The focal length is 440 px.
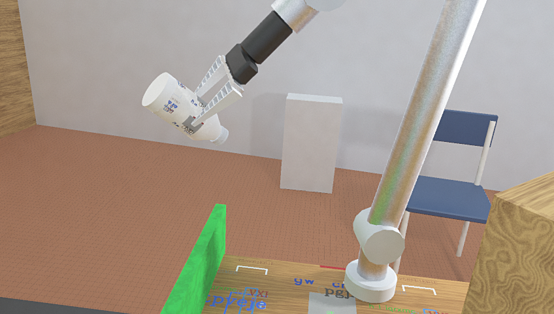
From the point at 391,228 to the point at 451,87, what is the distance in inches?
9.66

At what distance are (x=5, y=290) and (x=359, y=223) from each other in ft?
6.475

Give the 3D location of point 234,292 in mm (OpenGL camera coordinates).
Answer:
(-76, -241, -777)

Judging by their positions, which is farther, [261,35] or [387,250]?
[387,250]

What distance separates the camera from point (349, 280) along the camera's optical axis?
78.5 cm

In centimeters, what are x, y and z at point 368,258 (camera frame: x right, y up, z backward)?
(15.6, -17.1, -74.1)

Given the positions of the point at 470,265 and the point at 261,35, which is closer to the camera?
the point at 261,35

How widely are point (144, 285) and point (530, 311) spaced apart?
1.993 metres

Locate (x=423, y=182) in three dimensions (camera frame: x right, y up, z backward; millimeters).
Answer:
(789, -136, -2357)

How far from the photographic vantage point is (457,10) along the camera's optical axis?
2.009 ft

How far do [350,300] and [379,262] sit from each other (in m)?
0.093

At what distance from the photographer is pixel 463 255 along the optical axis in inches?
100.40

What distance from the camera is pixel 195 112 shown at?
0.632 m

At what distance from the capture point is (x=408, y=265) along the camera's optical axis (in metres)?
2.421

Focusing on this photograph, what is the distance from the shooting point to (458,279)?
233.8cm

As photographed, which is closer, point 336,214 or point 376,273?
point 376,273

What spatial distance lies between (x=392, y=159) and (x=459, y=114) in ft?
5.731

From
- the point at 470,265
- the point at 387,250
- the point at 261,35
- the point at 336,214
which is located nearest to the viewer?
the point at 261,35

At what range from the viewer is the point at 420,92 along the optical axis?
0.662 meters

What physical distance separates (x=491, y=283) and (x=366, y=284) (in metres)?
0.337

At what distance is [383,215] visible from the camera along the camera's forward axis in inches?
28.72

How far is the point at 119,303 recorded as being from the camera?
2012 mm

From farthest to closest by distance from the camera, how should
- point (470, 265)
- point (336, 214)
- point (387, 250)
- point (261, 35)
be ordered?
point (336, 214)
point (470, 265)
point (387, 250)
point (261, 35)
